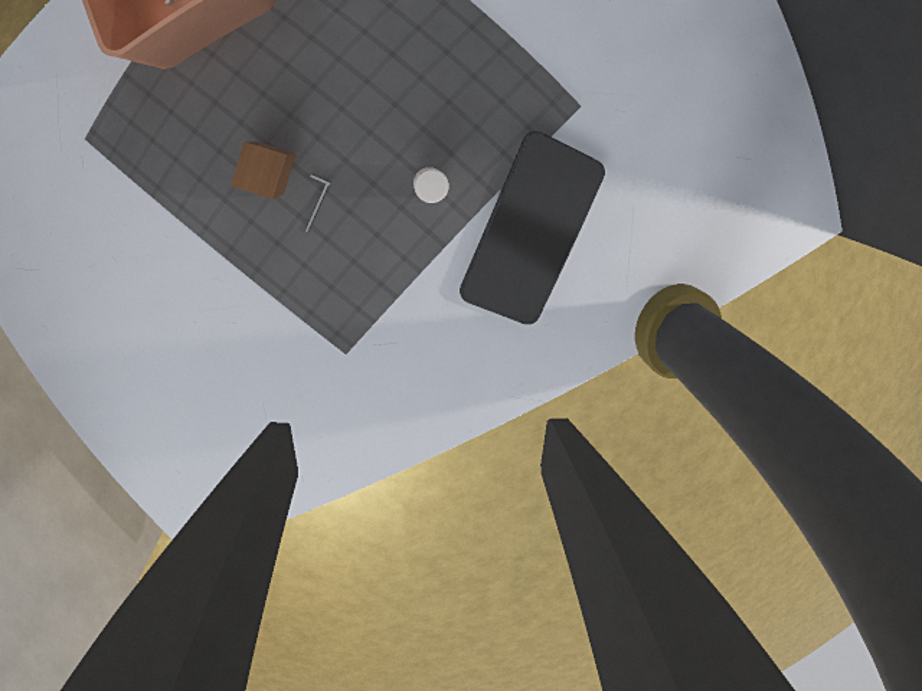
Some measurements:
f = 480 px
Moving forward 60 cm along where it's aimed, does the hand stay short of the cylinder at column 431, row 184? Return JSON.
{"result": false}
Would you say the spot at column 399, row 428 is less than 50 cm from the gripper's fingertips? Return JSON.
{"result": true}
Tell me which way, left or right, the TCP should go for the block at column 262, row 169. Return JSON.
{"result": "left"}
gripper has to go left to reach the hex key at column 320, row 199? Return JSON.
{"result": true}
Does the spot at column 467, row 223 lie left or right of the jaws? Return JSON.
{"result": "right"}
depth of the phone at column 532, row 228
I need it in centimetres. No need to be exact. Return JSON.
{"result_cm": 37}
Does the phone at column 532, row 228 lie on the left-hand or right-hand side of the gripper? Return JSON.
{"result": "right"}
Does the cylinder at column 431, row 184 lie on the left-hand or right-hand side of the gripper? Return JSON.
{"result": "right"}
